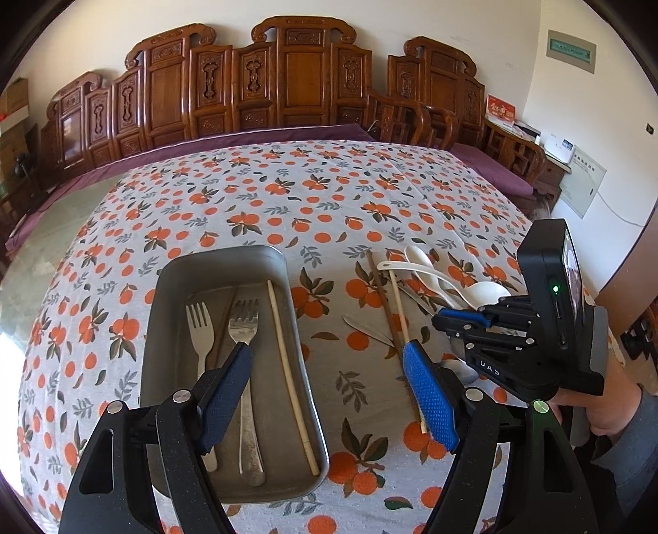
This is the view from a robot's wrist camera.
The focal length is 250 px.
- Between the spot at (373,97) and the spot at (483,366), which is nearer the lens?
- The spot at (483,366)
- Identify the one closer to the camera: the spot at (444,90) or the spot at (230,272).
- The spot at (230,272)
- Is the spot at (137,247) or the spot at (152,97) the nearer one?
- The spot at (137,247)
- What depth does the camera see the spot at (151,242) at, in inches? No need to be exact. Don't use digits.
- Twelve inches
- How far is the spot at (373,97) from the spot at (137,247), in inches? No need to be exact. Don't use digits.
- Forty-eight inches
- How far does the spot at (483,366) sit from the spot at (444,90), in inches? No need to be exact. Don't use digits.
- Sixty-three inches
